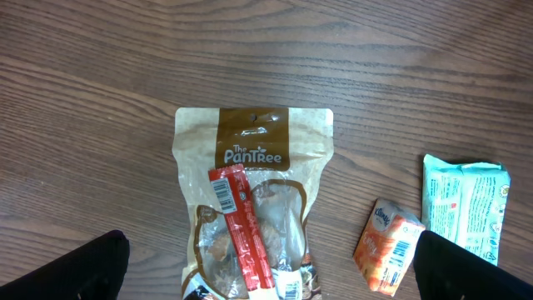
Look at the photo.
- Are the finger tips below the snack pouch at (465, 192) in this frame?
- Yes.
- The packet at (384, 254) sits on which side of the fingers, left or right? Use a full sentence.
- Compared with the jaws, the packet at (384, 254) is off to the right.
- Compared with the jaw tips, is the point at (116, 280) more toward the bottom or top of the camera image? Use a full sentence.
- The point at (116, 280) is nearer the bottom of the camera image than the jaw tips.
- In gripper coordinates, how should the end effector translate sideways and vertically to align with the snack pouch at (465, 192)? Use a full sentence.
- The in-plane displacement from the gripper axis to the snack pouch at (465, 192) amounts to 19.1 centimetres right and 7.8 centimetres down.
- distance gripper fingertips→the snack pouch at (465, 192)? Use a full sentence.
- The Euclidean distance from the gripper fingertips to the snack pouch at (465, 192) is 25.2 centimetres.
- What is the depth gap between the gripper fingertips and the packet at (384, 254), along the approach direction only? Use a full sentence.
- The remaining forward travel before the fingers are even with the packet at (384, 254) is 10.7 centimetres.
